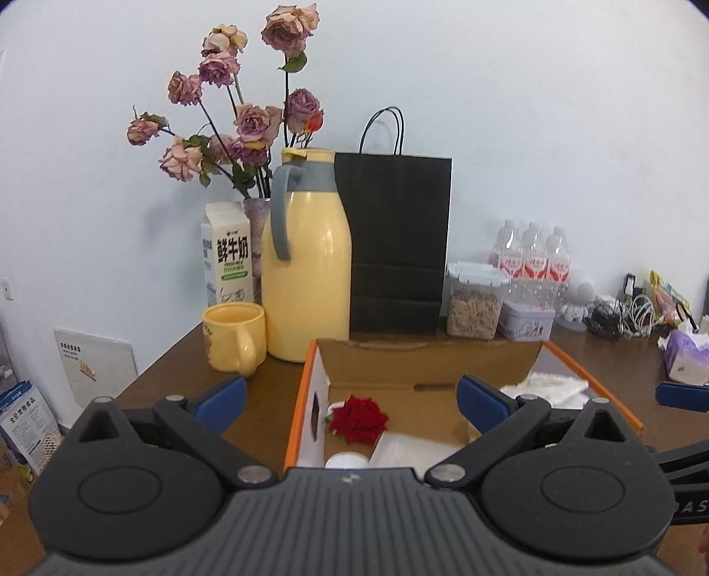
Of the spot at pixel column 307, row 196 and the spot at pixel column 87, row 338, which sits deeper in the scene?
Answer: The spot at pixel column 87, row 338.
Tell me how far it is between the spot at pixel column 473, row 271 and the spot at pixel column 307, row 196. Report lengths in centimetres. Round it.
Answer: 34 cm.
If I'm looking through this camera, how far away is the spot at pixel column 425, row 216 (centimetres)? Round it.
Answer: 56 cm.
depth of the spot at pixel column 547, row 153
Report lengths in centimetres. Round it.
Answer: 61 cm.
How far back from the lens is the spot at pixel column 518, row 48 (centimetres)? Round it.
Answer: 53 cm.
quick q: the spot at pixel column 473, row 271 under 90 cm from the cam? True or false?
Answer: True.
